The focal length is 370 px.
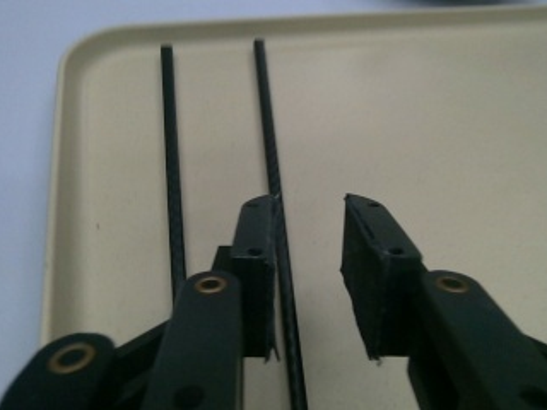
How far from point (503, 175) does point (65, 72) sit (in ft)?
0.684

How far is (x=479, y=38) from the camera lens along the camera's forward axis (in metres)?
0.246

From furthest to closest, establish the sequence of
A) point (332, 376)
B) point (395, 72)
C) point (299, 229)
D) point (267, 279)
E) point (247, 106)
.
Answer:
point (395, 72) > point (247, 106) > point (299, 229) > point (332, 376) > point (267, 279)

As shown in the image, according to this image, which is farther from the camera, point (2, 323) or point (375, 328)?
point (2, 323)

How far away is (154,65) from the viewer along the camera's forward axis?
191mm

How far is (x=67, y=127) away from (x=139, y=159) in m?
0.032

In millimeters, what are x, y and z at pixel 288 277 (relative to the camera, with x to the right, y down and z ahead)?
(5, 26, 132)

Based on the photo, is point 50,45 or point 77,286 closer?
point 77,286

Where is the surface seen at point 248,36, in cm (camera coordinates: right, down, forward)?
(-1.4, -9.6, 21.1)

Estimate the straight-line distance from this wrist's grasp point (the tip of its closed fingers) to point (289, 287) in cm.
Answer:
2.8

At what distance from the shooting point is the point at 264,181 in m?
0.156

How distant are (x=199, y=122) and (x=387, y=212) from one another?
0.110 metres

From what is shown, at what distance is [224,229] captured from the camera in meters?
0.140

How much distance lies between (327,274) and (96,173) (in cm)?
9.9

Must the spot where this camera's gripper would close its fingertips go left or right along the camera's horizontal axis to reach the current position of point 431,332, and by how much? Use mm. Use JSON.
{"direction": "right", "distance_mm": 17}

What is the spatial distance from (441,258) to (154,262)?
107 mm

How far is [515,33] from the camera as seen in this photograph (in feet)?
0.839

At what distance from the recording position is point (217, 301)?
0.214 feet

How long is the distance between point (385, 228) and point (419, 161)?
0.104 meters

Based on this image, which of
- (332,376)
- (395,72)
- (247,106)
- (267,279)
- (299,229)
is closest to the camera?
(267,279)

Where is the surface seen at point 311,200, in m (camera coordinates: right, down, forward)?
(0.016, -0.002, 0.153)

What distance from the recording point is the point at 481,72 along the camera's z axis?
0.223 metres

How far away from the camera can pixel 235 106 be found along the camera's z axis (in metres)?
0.180

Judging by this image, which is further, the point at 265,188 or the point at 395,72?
the point at 395,72

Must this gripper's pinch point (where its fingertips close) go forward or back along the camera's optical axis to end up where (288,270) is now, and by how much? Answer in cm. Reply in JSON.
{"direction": "forward", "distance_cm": 2.1}

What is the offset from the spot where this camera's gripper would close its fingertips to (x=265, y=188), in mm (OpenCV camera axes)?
(-13, -13, 41)

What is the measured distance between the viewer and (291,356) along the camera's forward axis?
0.389 ft
